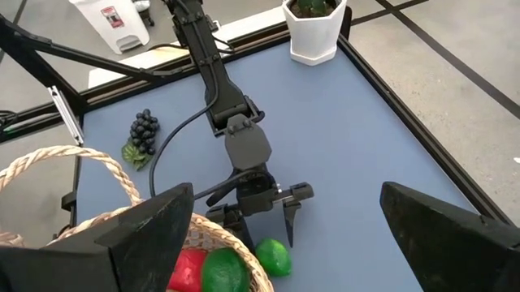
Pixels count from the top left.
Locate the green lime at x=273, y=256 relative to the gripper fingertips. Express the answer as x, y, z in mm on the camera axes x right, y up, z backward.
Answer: (9, -154, -303)
